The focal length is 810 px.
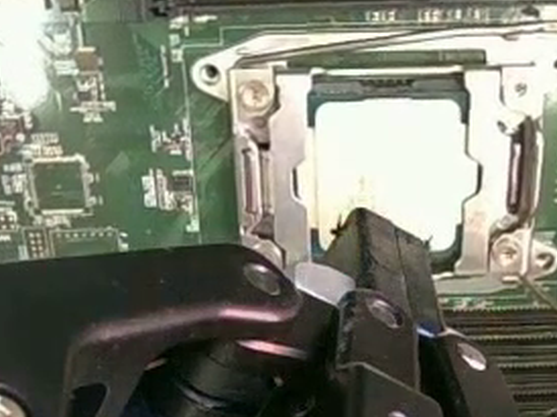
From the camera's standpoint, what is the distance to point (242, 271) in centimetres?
11.1

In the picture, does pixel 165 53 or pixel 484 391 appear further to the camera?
pixel 165 53

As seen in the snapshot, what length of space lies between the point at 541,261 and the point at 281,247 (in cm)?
7.8

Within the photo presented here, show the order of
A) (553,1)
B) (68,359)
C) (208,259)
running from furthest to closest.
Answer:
(553,1), (208,259), (68,359)

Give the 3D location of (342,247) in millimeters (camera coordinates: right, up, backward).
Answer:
(13, -8, -157)

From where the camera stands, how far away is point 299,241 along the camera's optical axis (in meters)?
0.23

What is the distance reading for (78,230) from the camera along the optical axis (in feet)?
0.79

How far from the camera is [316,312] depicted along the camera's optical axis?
122 millimetres

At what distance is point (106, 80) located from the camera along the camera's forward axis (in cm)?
22.7

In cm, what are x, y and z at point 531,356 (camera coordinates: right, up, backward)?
(8.0, -4.7, -24.6)

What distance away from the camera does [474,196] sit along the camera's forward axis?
0.737 ft

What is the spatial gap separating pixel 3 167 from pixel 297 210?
3.36 inches

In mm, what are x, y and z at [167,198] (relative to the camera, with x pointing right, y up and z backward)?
(-32, 2, -237)

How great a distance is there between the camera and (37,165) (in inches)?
9.28

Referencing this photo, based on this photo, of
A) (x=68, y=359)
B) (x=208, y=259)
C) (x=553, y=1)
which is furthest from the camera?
(x=553, y=1)

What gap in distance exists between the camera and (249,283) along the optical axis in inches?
4.31

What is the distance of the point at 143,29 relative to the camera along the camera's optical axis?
0.22 m

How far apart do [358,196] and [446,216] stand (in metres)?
0.03

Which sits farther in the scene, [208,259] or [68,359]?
[208,259]

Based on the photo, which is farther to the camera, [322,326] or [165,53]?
[165,53]

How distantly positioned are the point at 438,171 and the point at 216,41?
69mm

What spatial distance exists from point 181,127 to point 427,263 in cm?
10.0

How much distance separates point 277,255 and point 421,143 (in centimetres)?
5.2
